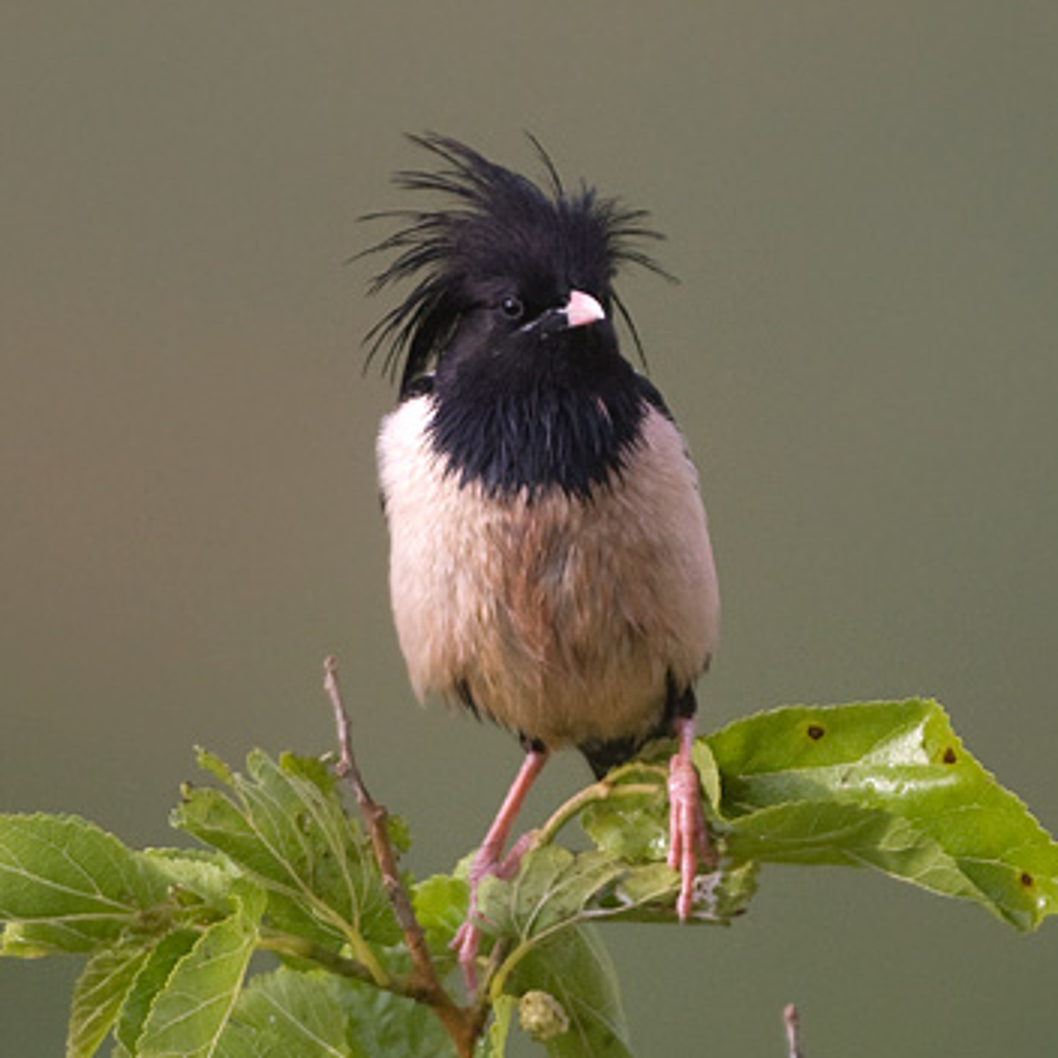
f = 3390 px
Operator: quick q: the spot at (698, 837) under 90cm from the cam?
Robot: Yes
